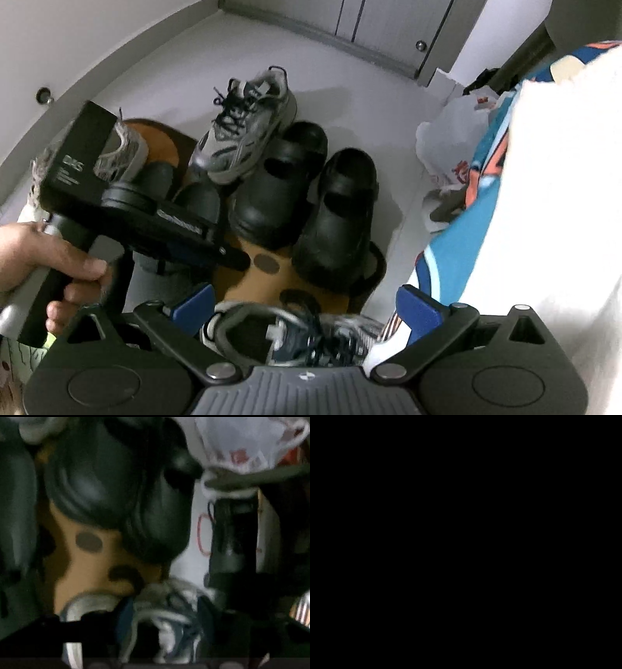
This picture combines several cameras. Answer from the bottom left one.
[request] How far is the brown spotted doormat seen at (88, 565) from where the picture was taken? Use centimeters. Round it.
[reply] ~30 centimeters
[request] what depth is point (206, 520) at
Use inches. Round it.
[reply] ~20 inches
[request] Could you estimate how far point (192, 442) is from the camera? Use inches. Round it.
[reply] ~19 inches
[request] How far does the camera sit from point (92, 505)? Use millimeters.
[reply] ~239 millimeters
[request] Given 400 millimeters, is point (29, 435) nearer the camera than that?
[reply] Yep
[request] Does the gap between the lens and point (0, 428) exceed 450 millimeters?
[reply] Nope
